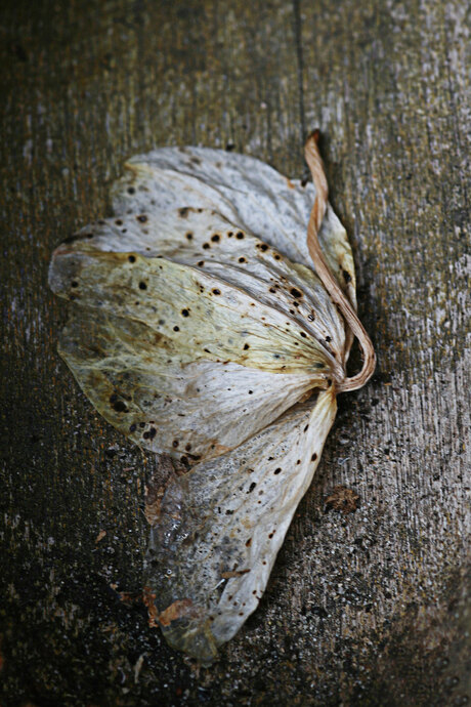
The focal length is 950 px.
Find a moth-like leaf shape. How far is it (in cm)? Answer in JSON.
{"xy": [213, 364], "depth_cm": 11.1}
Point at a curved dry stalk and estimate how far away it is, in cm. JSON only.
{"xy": [327, 272], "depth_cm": 11.3}
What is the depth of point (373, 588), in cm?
11.1
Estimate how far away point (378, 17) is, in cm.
12.5
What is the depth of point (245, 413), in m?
0.110
